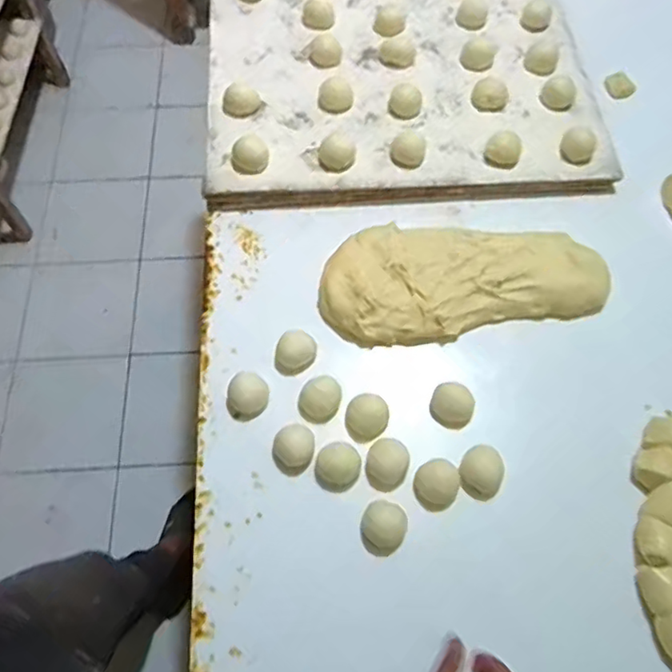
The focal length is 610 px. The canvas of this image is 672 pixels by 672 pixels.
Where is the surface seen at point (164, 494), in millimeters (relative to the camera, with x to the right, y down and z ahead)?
(-414, 383, 1465)

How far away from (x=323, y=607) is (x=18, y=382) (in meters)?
1.298

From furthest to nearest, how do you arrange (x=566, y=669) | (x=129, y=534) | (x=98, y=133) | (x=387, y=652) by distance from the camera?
(x=98, y=133)
(x=129, y=534)
(x=566, y=669)
(x=387, y=652)

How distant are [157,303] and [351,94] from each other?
1.012m

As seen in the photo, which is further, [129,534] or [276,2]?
[129,534]

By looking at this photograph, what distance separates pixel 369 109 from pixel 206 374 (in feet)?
1.525

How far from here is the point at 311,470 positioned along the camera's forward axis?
69.8 centimetres

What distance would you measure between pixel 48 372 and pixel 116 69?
123.4cm

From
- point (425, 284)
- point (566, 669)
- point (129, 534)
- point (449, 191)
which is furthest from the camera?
point (129, 534)

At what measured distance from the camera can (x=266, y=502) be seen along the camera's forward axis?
686 mm

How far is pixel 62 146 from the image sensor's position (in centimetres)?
204.5

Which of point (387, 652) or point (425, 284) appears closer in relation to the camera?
point (387, 652)

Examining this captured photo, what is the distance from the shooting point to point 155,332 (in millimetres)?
1674

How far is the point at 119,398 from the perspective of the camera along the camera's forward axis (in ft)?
5.200

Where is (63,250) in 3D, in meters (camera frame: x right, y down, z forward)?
(-0.807, -0.255, 1.799)

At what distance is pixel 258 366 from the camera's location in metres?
0.758

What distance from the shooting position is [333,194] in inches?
33.16

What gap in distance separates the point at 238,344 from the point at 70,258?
48.52 inches

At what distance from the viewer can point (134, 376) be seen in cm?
159.9

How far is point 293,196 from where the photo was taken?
0.847 metres

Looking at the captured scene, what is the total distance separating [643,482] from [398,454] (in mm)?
274

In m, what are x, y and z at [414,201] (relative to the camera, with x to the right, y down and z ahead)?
(0.113, -0.193, 0.868)

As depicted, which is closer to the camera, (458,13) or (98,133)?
(458,13)
